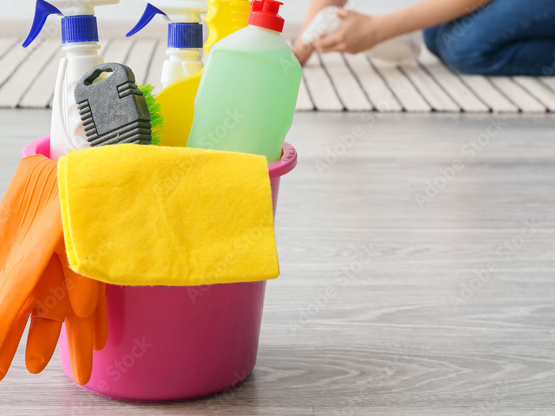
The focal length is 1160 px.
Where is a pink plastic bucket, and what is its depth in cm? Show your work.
Location: (176, 330)
Opposite edges: (100, 394), (294, 164)
Size in the image = sqrt((294 - 100)^2 + (394 - 164)^2) = 301 px
Physical size ≈ 31.2 cm
Distance from the camera = focal length * physical size / size in the image = 1160 * 31.2 / 301 = 120.2 cm
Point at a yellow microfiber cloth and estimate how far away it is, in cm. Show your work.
Location: (166, 215)
Opposite edges: (61, 202), (272, 227)
Size in the image = sqrt((272 - 61)^2 + (227 - 202)^2) = 212 px
Physical size ≈ 20.3 cm
Distance from the camera = focal length * physical size / size in the image = 1160 * 20.3 / 212 = 111.1 cm
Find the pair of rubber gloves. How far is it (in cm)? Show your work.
Location: (32, 282)
Opposite edges: (24, 158), (39, 371)
Size in the image = sqrt((39 - 24)^2 + (371 - 158)^2) = 214 px
Physical size ≈ 20.9 cm
Distance from the camera = focal length * physical size / size in the image = 1160 * 20.9 / 214 = 113.3 cm
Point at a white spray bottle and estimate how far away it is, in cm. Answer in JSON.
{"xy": [74, 44], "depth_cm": 118.3}
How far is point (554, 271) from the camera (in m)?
1.578
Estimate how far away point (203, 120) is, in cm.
119.4
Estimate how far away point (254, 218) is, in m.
1.128
